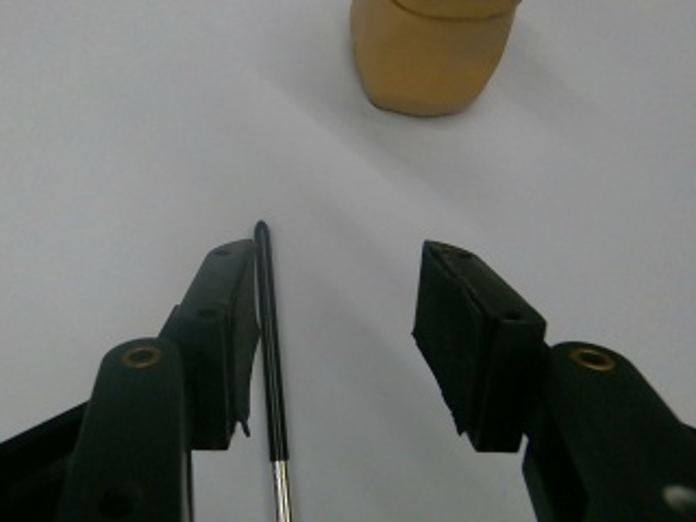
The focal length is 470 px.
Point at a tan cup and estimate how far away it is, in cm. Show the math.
Location: (427, 42)
Edge pixels: (355, 57), (499, 57)
Size in the image = 499 − 355 = 144 px
Physical size ≈ 6.6 cm
Depth = focal length × physical size / size in the image = 470 × 6.6 / 144 = 21.5 cm
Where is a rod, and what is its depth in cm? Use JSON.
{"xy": [270, 431], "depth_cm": 18.6}
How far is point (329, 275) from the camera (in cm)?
21.2
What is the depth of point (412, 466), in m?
0.18
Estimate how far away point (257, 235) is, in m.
0.21
